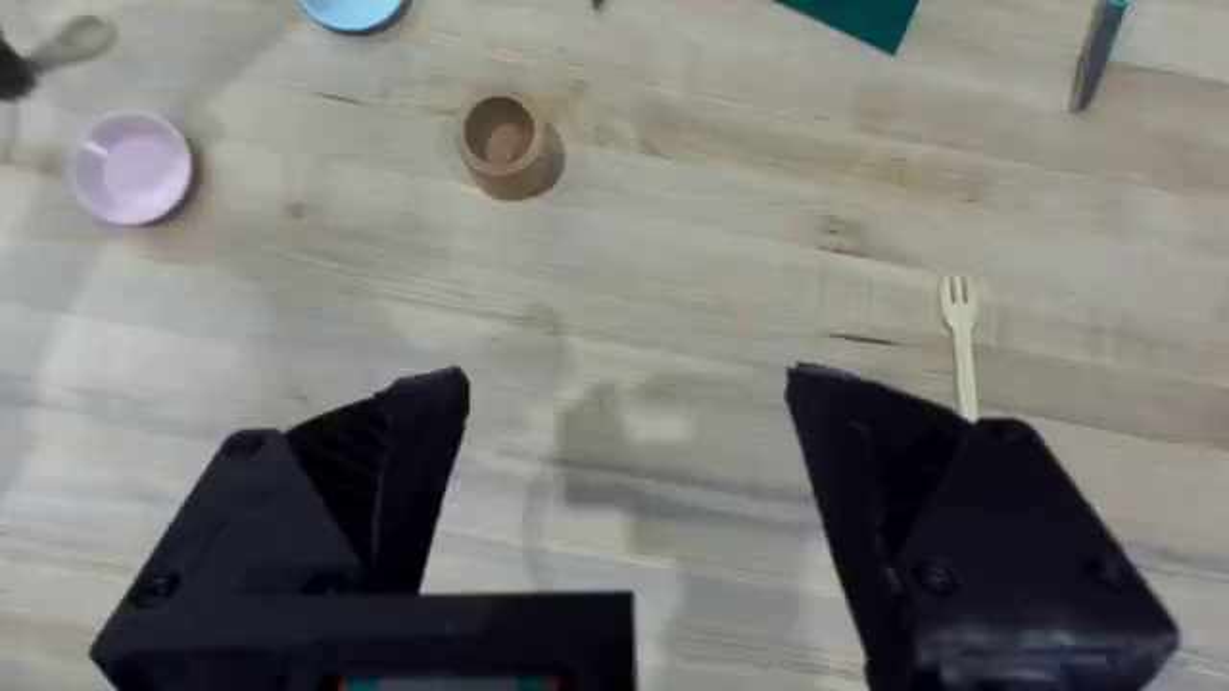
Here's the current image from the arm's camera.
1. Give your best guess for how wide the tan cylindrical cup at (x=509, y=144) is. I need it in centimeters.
7.3
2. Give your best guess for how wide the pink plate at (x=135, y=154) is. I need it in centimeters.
7.8
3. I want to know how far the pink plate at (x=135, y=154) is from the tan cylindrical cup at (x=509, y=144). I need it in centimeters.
25.7
